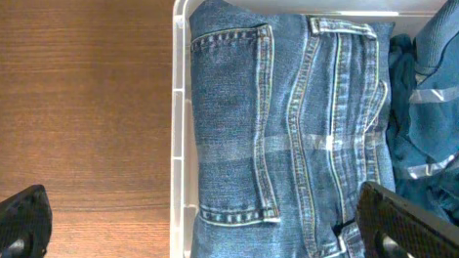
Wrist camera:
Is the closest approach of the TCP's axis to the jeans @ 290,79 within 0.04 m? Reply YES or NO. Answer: NO.
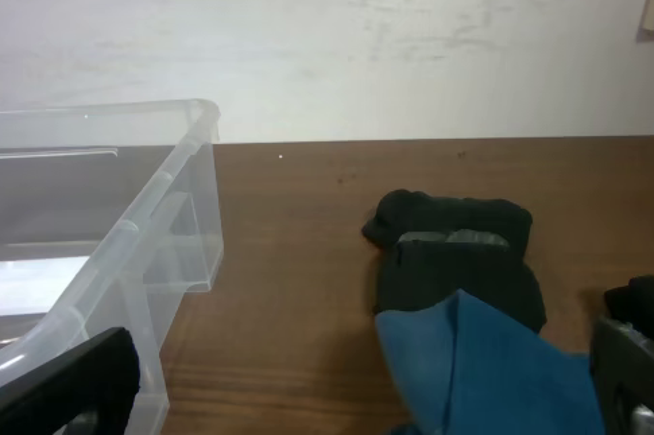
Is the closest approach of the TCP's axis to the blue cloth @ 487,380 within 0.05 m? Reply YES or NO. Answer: NO.
